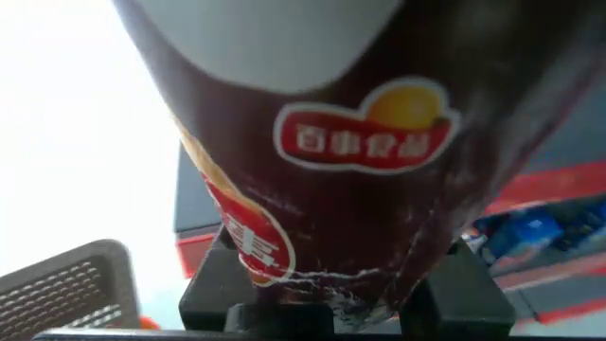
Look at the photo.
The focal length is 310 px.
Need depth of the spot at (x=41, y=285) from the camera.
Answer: about 31.9 centimetres
